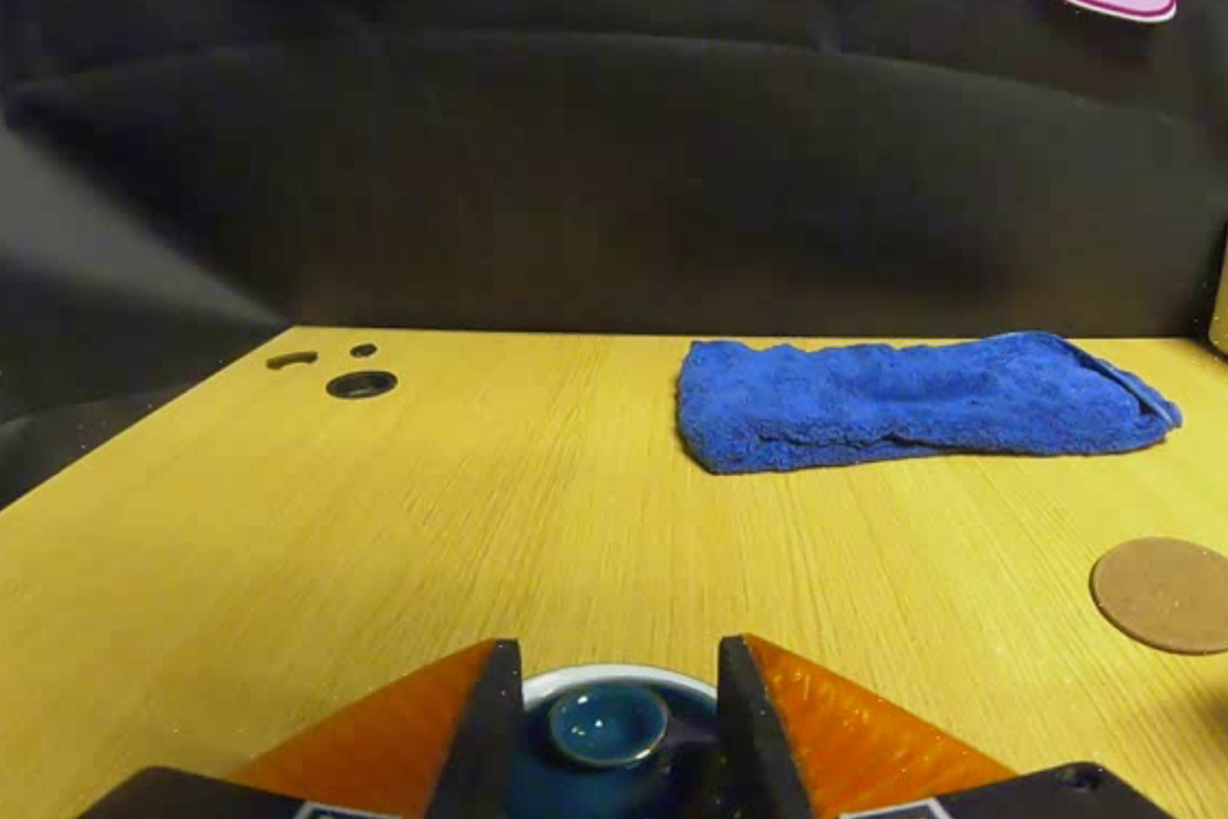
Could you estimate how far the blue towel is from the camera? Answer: 40.2 cm
